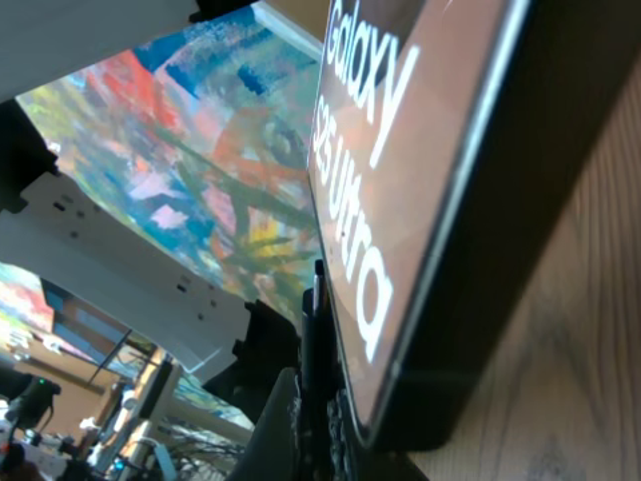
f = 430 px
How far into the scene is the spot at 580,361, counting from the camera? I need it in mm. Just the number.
280
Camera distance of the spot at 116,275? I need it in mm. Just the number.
300
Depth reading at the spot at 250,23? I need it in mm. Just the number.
740
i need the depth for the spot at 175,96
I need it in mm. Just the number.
925
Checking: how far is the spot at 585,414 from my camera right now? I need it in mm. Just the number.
261
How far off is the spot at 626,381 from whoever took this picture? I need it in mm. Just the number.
251
